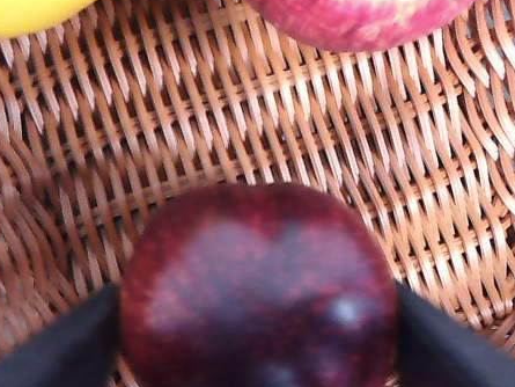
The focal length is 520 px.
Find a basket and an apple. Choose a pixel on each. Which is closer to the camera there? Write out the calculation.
Basket: at (30, 151), depth: about 15.2 cm
Apple: at (259, 318), depth: about 9.7 cm
Depths: 9.7 < 15.2
Closer to the camera: apple
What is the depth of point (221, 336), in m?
0.096
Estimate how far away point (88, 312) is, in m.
0.105
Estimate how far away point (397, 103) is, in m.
0.166
